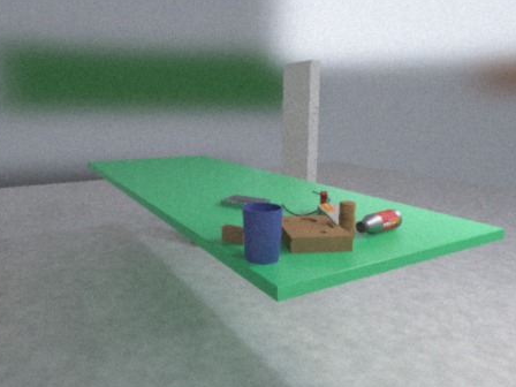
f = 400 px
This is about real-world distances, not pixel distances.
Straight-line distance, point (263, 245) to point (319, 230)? approximately 0.19 m
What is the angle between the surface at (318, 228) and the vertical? approximately 89 degrees
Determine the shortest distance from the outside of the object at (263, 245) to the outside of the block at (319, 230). approximately 0.03 m
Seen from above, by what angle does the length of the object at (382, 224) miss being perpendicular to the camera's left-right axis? approximately 49 degrees
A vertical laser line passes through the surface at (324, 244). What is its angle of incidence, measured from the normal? approximately 90 degrees
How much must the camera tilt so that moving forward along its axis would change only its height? approximately 78 degrees
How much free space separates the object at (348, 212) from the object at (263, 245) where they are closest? approximately 0.21 m
